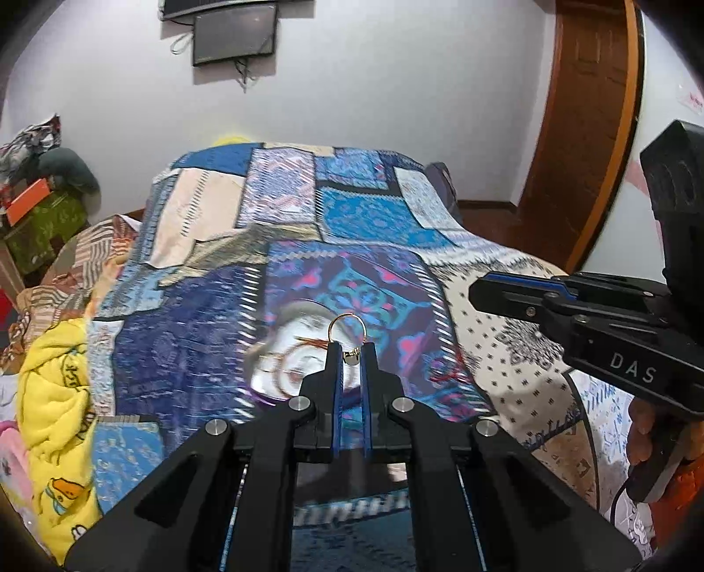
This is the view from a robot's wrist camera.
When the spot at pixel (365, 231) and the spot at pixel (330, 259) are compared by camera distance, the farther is the spot at pixel (365, 231).
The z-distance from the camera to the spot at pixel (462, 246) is 49.9 cm.
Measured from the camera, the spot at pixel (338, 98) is 116.1 cm away.
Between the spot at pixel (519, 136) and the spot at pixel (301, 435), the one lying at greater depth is the spot at pixel (519, 136).
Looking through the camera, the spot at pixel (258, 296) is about 27.3 cm away.
